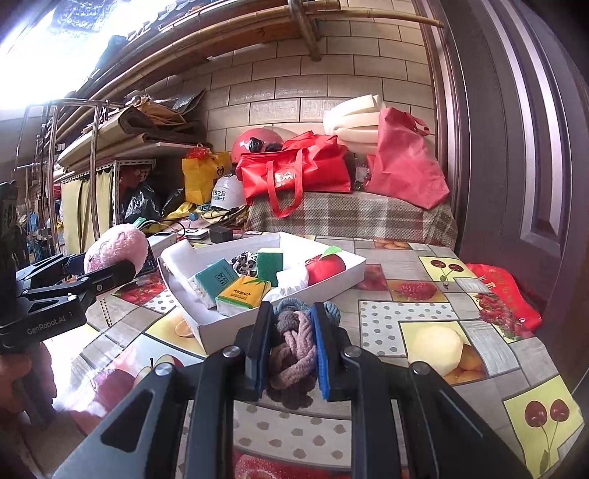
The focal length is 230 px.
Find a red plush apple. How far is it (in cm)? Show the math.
Pixel: (326, 265)
Edge pixels: (308, 272), (340, 257)
Size in pixels = √((340 − 308)² + (272 − 257)²) = 35 px
Real size ≈ 5.5 cm
Distance = focal length × real size / size in pixels = 230 × 5.5 / 35 = 36.1 cm
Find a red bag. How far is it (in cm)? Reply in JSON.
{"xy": [309, 162], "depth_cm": 70.7}
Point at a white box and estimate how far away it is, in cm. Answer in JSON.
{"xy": [215, 331], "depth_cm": 21.7}
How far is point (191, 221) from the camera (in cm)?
94.1
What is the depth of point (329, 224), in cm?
76.3
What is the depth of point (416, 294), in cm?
33.7
